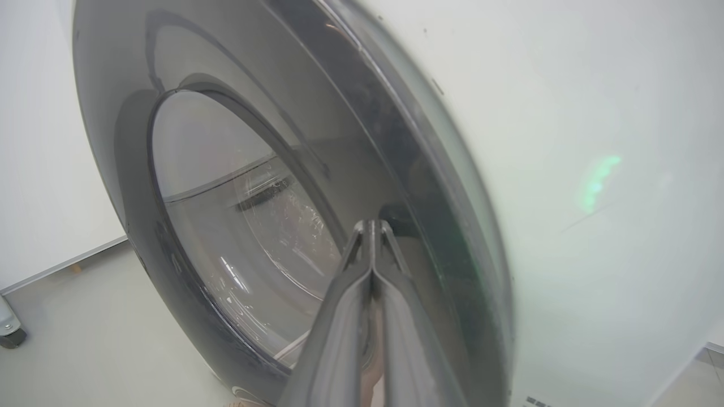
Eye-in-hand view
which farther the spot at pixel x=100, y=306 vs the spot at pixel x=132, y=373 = The spot at pixel x=100, y=306.
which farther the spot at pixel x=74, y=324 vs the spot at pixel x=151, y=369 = The spot at pixel x=74, y=324.
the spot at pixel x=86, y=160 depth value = 697 millimeters.
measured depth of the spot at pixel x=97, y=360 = 662 millimeters.
